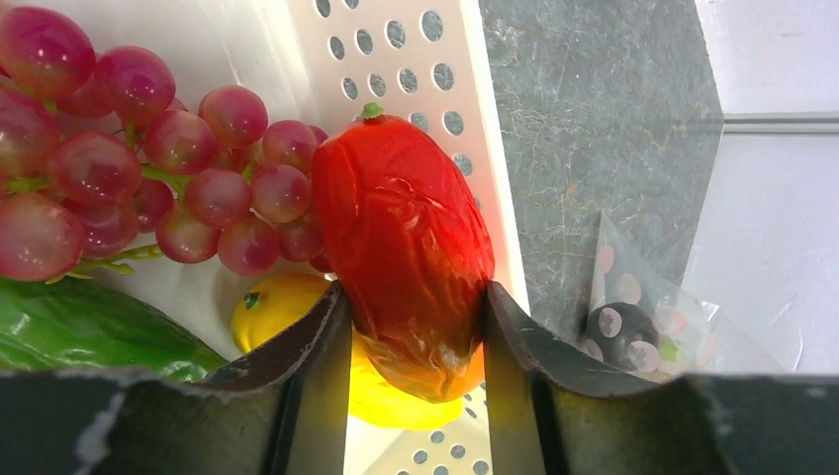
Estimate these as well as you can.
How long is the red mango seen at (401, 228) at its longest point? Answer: roughly 76 mm
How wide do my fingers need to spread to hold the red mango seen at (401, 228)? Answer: roughly 46 mm
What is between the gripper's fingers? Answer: A red and orange fruit
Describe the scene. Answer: A gripper with two dark fingers holds a wrinkled red and orange fruit over a white container with holes in its side. Reddish grapes, a long green item and a yellow fruit are also in view there. Outside the container is a grey surface with a clear, dotted plastic bag.
